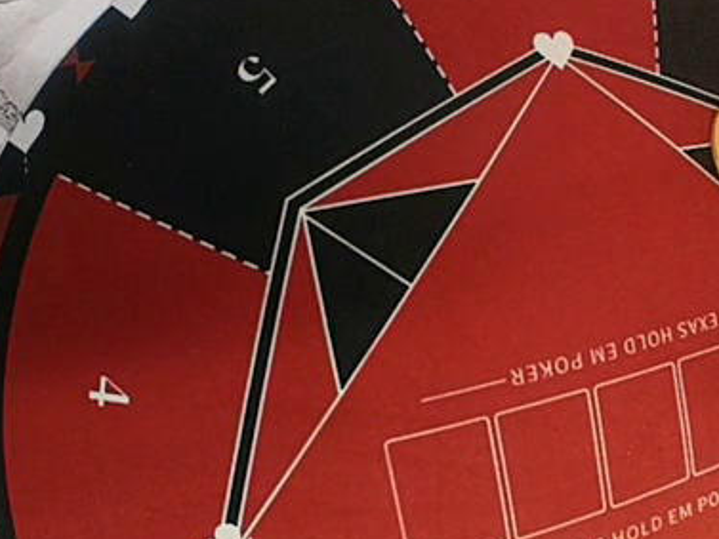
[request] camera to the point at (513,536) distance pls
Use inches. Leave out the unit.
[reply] 7.9
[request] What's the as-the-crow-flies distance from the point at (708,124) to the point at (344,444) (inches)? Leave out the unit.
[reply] 7.3
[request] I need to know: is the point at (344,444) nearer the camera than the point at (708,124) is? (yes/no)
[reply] Yes
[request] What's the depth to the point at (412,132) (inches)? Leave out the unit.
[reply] 8.4
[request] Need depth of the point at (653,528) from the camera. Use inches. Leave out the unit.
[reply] 8.2
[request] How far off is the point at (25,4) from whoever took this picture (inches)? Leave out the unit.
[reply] 8.0
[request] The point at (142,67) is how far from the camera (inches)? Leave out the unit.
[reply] 8.0
